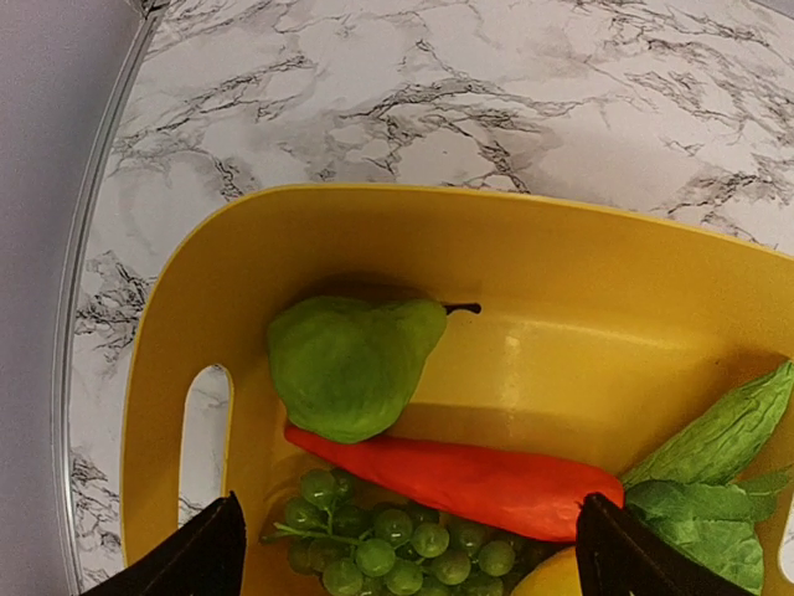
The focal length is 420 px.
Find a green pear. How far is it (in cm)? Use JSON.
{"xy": [347, 368], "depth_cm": 16.0}
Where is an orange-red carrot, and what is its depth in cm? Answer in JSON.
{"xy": [459, 479], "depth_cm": 17.9}
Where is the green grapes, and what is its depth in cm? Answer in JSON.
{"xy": [397, 546], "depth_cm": 17.8}
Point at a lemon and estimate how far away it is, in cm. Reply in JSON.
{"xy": [558, 579], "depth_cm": 14.8}
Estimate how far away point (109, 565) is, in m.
0.224
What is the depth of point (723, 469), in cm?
15.9
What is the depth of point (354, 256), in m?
0.173
